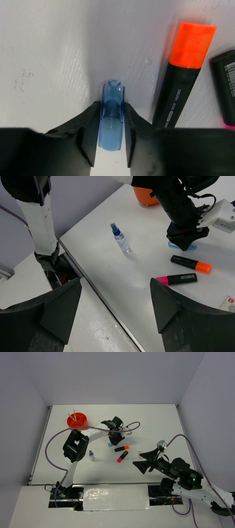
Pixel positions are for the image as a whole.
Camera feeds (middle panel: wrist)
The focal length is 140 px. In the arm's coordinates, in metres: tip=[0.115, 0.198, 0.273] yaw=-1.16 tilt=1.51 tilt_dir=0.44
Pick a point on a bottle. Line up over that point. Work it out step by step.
Bottle: pixel (120, 239)
Spot straight below the gripper: (161, 330)
Gap right in the picture: about -0.075 m
Gap up in the picture: about 0.264 m
Picture right, in the arm's axes = (cos(yaw), sin(yaw)) = (cos(-1.16), sin(-1.16)) = (0.399, -0.917)
Picture up, in the arm's axes = (-sin(yaw), cos(yaw)) = (0.917, 0.399)
Move = gap right * picture right + gap up * picture up = -0.075 * (0.399, -0.917) + 0.264 * (0.917, 0.399) = (0.212, 0.174) m
New position = tip + move = (0.115, 0.198) + (0.212, 0.174) = (0.327, 0.372) m
Length of the move = sqrt(0.212^2 + 0.174^2) = 0.274 m
Lined up already (within 0.02 m)? 0.274 >= 0.02, so no
